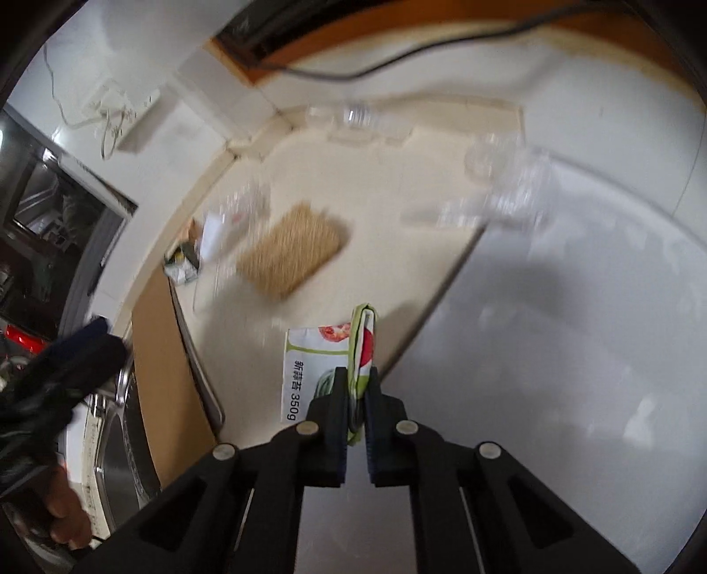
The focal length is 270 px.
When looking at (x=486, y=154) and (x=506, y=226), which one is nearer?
(x=506, y=226)

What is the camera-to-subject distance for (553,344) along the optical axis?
0.416 feet

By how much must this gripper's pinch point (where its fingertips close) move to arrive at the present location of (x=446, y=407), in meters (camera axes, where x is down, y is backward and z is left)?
(0.025, -0.016, -0.053)

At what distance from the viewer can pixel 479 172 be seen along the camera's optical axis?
194mm

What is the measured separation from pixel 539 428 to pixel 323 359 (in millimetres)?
127

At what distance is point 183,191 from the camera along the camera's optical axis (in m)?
0.474

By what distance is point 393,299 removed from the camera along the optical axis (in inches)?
7.40

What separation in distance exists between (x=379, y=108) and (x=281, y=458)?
334 mm

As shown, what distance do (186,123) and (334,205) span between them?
18.22 inches

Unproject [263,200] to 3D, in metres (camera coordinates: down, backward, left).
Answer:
(-0.144, -0.342, 0.127)

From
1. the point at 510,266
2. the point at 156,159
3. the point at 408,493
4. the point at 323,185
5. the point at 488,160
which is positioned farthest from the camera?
the point at 156,159

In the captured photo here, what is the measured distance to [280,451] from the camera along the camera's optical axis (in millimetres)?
66

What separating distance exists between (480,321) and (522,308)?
2.8 centimetres

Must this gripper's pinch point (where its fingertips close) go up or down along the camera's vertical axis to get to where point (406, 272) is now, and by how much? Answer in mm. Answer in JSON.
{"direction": "up", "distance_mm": 59}

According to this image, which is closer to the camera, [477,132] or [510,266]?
[510,266]

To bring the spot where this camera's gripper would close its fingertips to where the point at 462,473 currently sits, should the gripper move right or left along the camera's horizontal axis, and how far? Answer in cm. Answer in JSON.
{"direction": "right", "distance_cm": 3.0}

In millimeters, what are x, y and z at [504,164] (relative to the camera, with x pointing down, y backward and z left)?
(-116, -177, -124)

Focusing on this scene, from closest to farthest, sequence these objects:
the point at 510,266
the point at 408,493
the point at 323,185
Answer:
the point at 408,493
the point at 510,266
the point at 323,185

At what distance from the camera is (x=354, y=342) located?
111mm

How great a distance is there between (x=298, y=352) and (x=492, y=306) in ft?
0.390

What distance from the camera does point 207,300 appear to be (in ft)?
1.017

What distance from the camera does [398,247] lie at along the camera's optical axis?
0.204 metres

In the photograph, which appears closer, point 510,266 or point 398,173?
point 510,266

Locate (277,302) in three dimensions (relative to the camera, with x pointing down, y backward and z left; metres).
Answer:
(-0.002, -0.243, 0.072)

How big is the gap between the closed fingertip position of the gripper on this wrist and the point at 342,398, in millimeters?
36

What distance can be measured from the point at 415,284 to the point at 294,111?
0.385m

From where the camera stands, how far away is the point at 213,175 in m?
0.497
